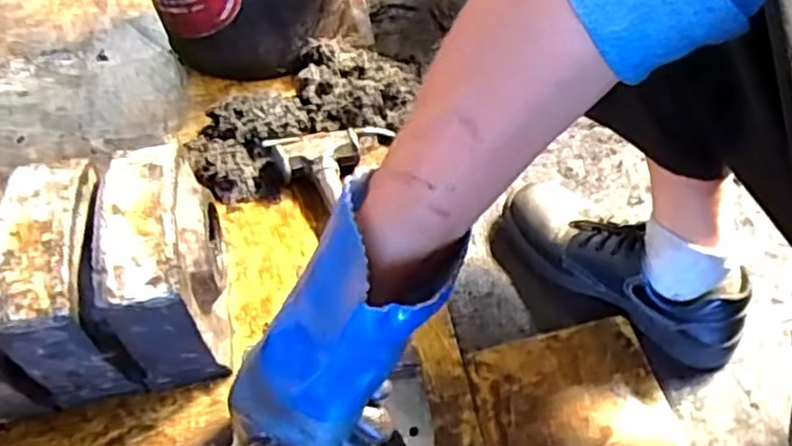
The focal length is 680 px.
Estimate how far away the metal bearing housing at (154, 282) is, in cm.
62.5
